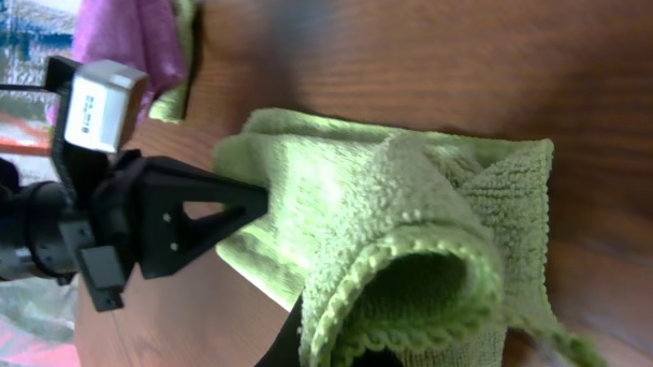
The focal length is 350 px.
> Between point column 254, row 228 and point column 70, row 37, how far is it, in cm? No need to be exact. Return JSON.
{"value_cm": 106}
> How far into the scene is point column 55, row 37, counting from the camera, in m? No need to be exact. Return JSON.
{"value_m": 0.94}
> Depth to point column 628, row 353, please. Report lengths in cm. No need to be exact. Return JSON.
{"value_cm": 11}
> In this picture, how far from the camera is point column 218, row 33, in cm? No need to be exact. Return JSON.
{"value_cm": 33}
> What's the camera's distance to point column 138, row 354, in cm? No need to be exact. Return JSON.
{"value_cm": 47}
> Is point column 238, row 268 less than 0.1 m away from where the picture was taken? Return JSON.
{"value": false}
